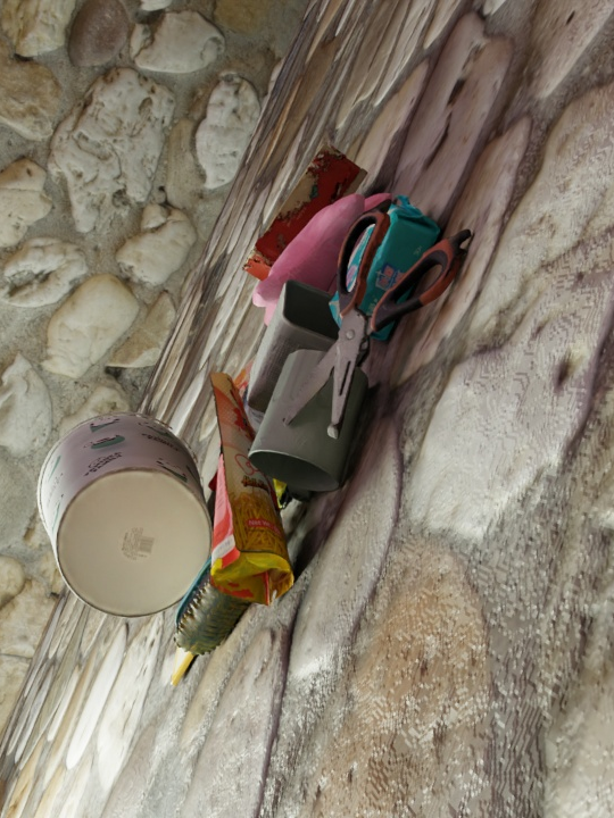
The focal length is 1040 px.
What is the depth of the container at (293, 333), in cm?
104.6
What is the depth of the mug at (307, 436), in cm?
94.5
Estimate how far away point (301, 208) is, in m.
1.18
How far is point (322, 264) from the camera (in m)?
1.09
